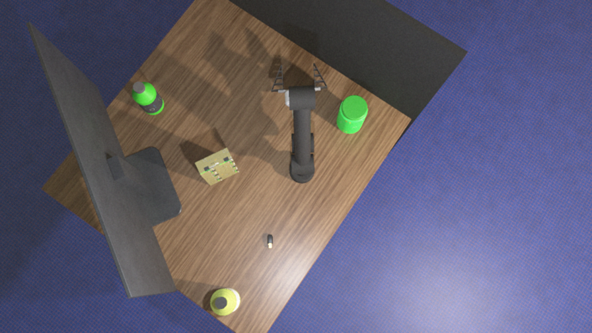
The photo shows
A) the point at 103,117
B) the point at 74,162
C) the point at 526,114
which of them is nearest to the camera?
the point at 103,117

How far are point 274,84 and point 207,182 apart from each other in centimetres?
32.9

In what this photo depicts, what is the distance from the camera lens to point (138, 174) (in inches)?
52.55

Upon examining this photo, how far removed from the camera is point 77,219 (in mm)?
2205

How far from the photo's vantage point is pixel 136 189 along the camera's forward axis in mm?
1330

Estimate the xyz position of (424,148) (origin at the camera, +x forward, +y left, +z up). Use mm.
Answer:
(2278, -576, 79)

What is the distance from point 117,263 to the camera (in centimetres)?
96.3

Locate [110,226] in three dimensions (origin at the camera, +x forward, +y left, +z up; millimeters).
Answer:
(1005, 368, -118)

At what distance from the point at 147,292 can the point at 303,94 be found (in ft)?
1.791

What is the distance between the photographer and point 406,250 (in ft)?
7.166

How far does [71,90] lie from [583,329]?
84.19 inches

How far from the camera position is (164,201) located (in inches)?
56.90

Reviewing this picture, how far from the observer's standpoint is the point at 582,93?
233.7 centimetres

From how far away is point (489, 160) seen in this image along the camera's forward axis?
2268 millimetres

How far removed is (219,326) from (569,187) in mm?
1636

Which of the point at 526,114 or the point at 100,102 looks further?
the point at 526,114

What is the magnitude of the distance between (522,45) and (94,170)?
2073mm

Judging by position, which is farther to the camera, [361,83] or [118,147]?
[361,83]

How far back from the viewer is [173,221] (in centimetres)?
144.4

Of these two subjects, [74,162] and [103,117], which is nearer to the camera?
[103,117]

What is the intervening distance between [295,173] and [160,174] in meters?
0.398

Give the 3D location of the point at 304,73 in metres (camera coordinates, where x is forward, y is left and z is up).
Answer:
(1.539, -0.025, 0.281)

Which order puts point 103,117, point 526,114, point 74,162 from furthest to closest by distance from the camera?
point 526,114 > point 74,162 > point 103,117
